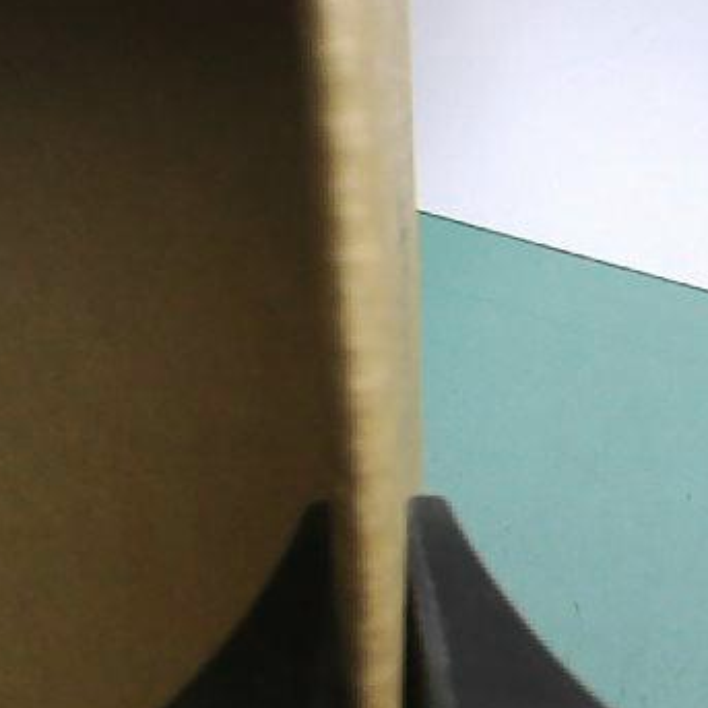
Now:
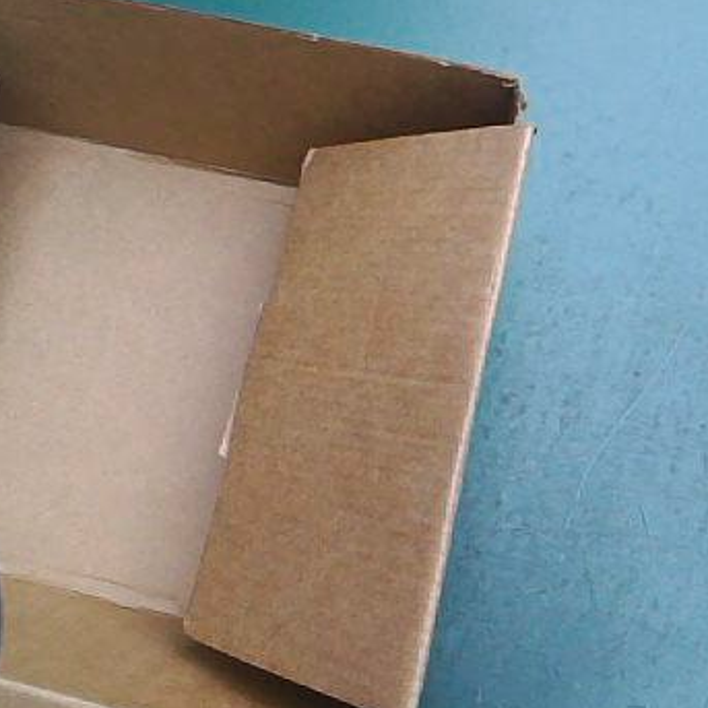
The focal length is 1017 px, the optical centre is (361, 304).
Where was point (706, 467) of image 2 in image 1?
out of view
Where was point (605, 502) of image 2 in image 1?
out of view
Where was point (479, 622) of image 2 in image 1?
out of view
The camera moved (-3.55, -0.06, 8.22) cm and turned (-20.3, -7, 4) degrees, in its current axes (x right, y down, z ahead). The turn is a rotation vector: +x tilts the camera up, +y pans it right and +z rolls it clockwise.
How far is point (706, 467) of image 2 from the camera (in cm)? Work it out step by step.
Same point in image 1: out of view, so can't triangulate
Depth ≈ 39.1 cm
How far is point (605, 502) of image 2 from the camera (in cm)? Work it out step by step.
Same point in image 1: out of view, so can't triangulate
Depth ≈ 39.0 cm
